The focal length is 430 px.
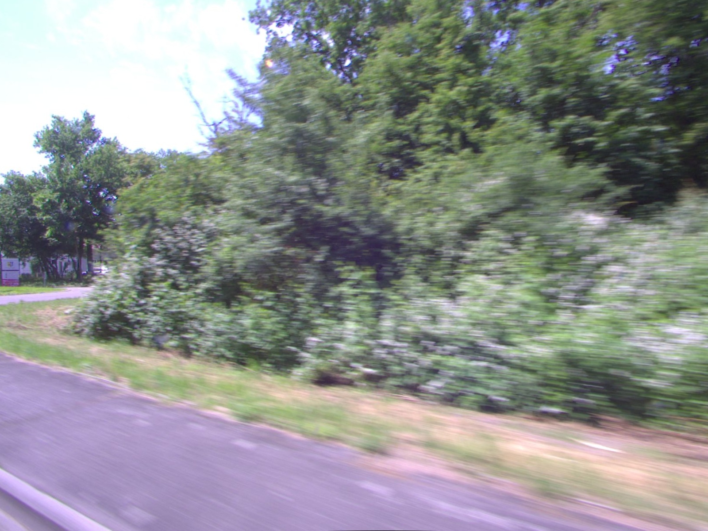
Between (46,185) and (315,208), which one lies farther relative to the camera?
(46,185)

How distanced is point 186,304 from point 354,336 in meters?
4.53

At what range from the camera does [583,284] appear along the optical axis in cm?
701

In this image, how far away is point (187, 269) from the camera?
37.2 ft

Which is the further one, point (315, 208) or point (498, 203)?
point (315, 208)

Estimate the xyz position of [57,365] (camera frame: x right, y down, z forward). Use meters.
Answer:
(-4.37, 1.42, 6.67)

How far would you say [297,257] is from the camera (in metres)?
9.37

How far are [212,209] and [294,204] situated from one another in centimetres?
254

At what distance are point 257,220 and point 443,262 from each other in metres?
5.08

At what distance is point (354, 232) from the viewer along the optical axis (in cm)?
912

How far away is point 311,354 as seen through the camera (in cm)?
818

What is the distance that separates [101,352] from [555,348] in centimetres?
760

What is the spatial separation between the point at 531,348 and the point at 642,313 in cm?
177

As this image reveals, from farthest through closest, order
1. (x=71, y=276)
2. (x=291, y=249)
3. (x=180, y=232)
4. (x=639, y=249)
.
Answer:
1. (x=71, y=276)
2. (x=180, y=232)
3. (x=291, y=249)
4. (x=639, y=249)

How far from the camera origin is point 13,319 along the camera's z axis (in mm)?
14576

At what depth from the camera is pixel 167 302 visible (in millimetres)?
9878

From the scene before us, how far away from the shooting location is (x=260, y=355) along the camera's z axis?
8783mm

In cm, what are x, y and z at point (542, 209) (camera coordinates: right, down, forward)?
(352, -100, 792)

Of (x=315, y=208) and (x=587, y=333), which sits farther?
(x=315, y=208)

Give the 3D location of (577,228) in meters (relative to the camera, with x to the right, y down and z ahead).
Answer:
(4.14, -0.66, 7.83)

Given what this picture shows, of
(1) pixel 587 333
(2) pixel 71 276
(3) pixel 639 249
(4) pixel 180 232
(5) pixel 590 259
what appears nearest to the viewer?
(1) pixel 587 333

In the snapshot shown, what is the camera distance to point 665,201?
1315cm

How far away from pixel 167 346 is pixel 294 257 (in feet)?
12.6
